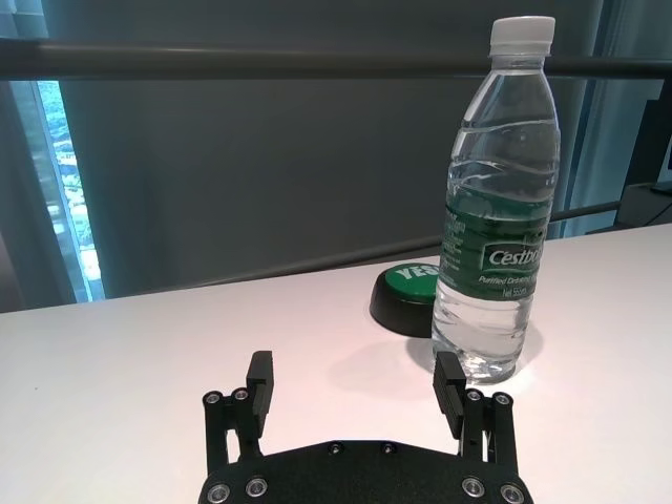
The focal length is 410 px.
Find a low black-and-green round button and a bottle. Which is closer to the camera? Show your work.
Low black-and-green round button: pixel (404, 289), depth: about 33.4 cm
Bottle: pixel (502, 172), depth: about 22.8 cm
Depths: 22.8 < 33.4
Closer: bottle
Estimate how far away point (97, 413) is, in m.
0.262
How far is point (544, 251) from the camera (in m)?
0.513
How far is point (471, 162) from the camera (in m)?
0.235
